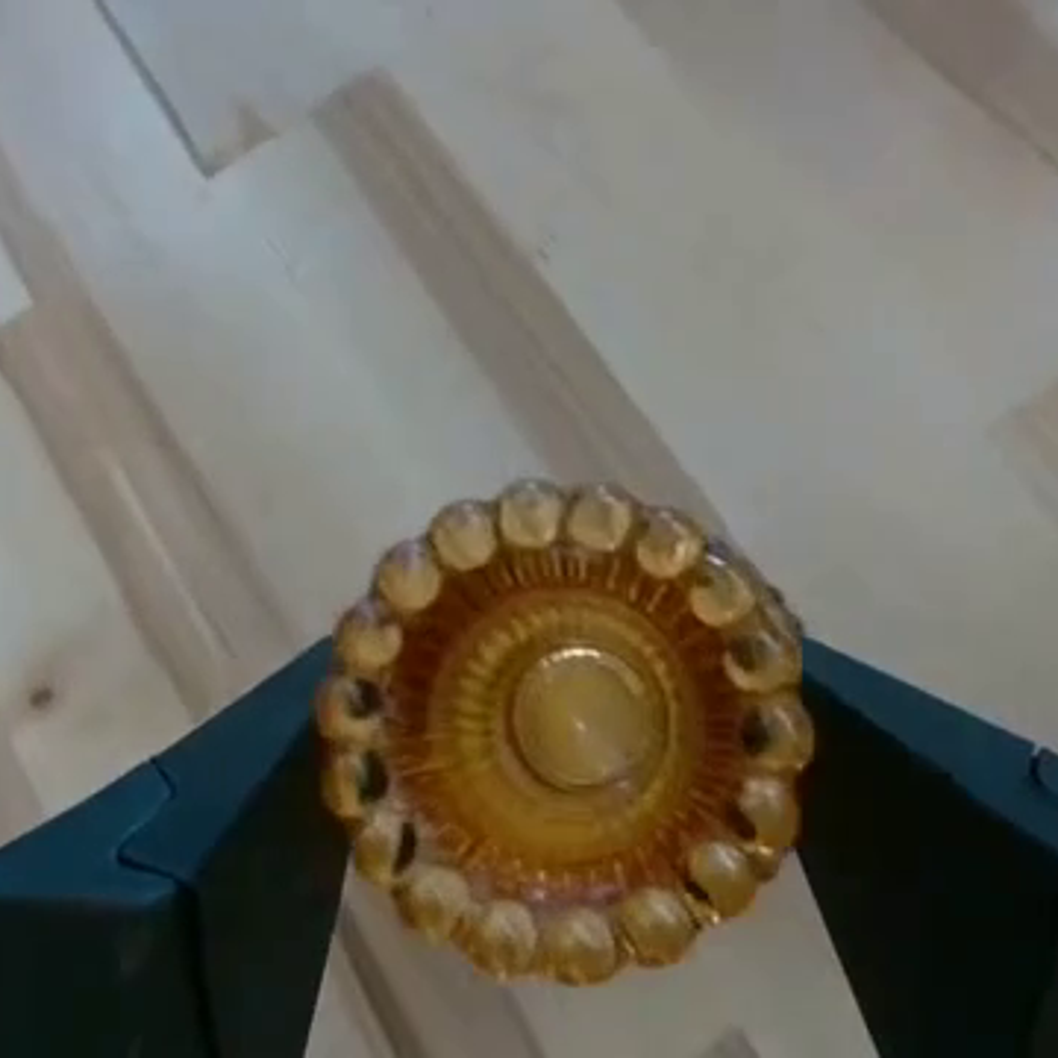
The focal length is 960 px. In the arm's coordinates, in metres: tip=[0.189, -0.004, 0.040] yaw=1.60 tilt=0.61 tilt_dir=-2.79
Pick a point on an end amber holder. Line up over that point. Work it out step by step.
End amber holder: at (565, 721)
Where the gripper would land: (583, 685)
Gap right in the image ≈ 0.001 m
Gap up in the image ≈ -0.004 m
Image right, in the arm's axes = (cos(yaw), sin(yaw)) = (cos(1.60), sin(1.60)) = (-0.029, 1.000)
Image up, in the arm's axes = (-sin(yaw), cos(yaw)) = (-1.000, -0.029)
Move = gap right × image right + gap up × image up = 0.001 × (-0.029, 1.000) + (-0.004) × (-1.000, -0.029) = (0.004, 0.001) m
Goal = tip + move = (0.189, -0.004) + (0.004, 0.001) = (0.193, -0.003) m
Distance to move = √(0.004² + 0.001²) = 0.004 m
Lined up before the move (within 0.02 m)? 0.004 < 0.02, so yes
